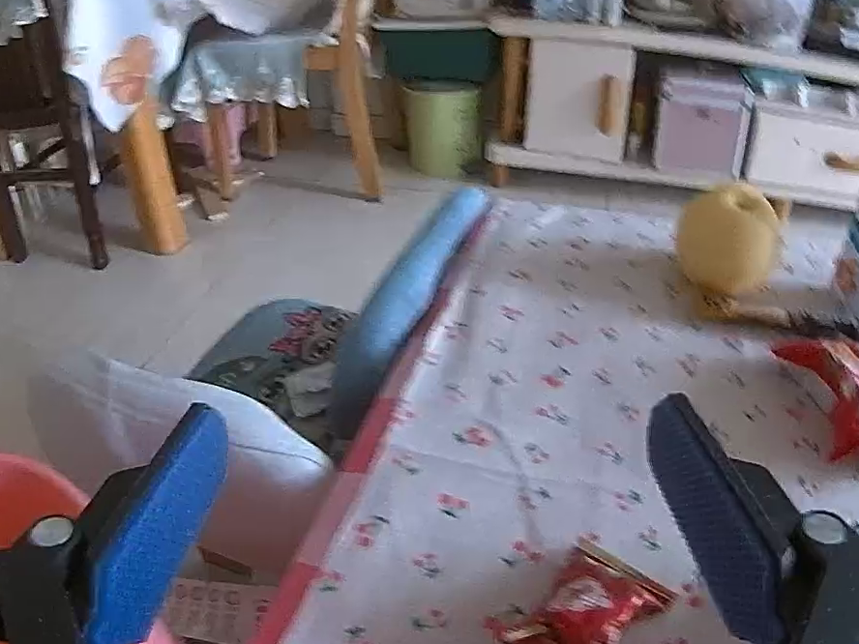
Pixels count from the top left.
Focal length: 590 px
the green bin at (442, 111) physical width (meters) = 0.20
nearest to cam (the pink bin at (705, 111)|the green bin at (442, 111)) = pink bin
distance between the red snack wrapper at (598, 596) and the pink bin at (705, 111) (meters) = 1.26
